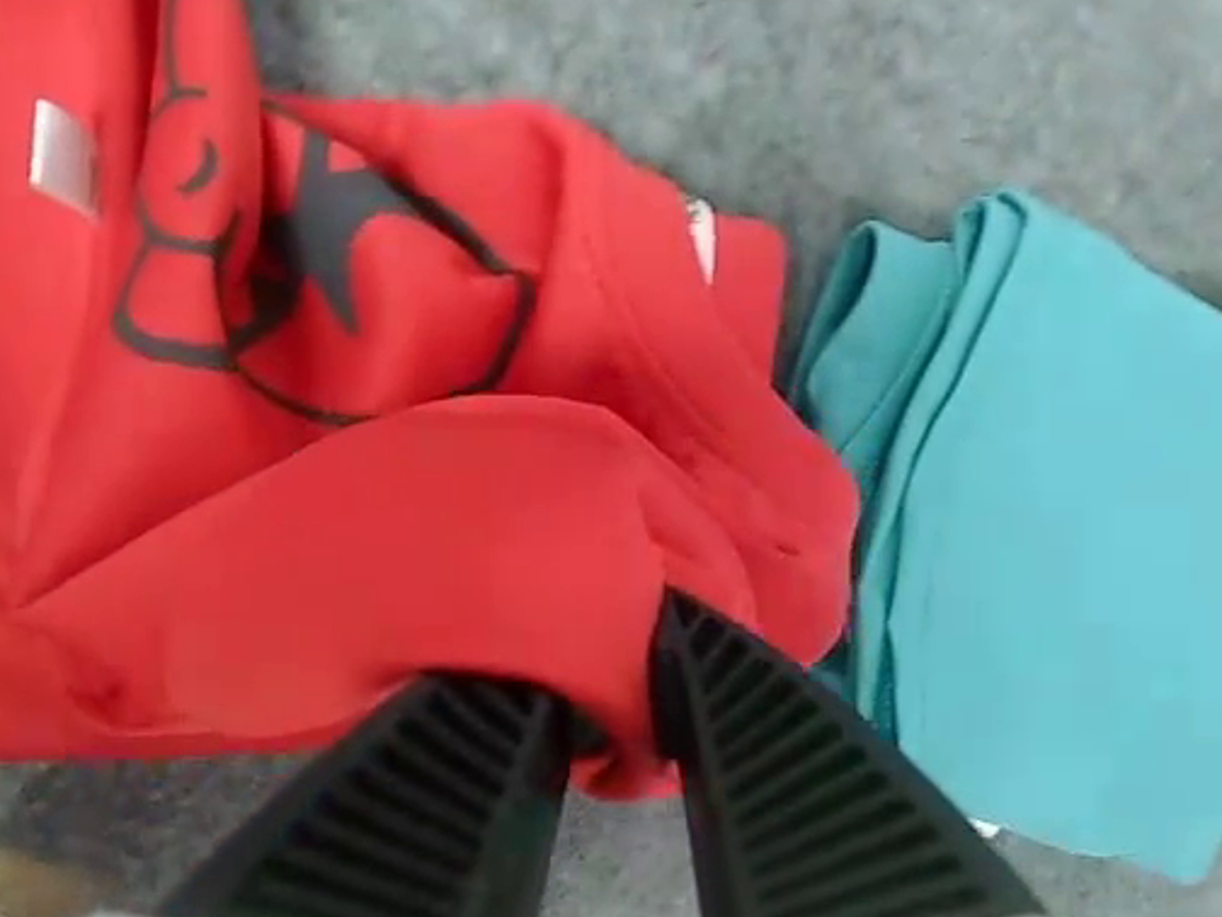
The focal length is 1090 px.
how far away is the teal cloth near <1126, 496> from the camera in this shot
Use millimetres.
~272 mm
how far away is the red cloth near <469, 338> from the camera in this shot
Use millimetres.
~188 mm
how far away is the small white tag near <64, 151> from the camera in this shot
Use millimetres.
~166 mm
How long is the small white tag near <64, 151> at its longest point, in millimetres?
~15 mm
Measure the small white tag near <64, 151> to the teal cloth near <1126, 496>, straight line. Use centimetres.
~23.5 cm
